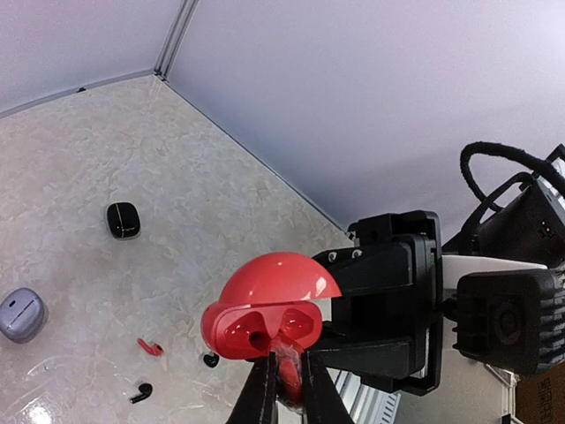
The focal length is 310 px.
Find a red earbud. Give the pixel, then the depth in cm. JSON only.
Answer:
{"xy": [289, 374], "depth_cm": 8.3}

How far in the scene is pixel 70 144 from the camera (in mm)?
430

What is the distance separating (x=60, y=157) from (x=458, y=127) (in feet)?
2.323

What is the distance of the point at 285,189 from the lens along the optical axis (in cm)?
64.6

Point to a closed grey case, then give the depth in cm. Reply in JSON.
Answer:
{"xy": [22, 314], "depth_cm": 23.5}

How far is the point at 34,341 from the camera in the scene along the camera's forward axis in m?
0.245

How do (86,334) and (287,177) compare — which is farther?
(287,177)

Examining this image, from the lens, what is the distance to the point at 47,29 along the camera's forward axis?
0.371 meters

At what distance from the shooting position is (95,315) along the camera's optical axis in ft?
1.006

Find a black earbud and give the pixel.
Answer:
(210, 359)

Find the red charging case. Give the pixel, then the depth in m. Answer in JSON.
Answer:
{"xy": [266, 329], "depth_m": 0.109}

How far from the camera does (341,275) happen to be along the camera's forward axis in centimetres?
12.9

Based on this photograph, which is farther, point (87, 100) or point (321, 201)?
point (321, 201)

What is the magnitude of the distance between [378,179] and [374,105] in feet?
0.526

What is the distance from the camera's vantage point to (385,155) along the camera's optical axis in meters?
0.618

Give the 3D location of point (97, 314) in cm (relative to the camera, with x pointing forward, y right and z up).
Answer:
(30.8, -21.8, -12.0)

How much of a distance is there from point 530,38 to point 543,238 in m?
0.497

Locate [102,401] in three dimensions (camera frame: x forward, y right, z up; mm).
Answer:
(250, -192, -201)

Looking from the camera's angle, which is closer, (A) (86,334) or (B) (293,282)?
(B) (293,282)

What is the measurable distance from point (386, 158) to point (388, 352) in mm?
552

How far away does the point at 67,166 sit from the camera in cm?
40.3

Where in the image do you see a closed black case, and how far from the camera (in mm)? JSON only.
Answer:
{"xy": [124, 220], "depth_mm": 385}
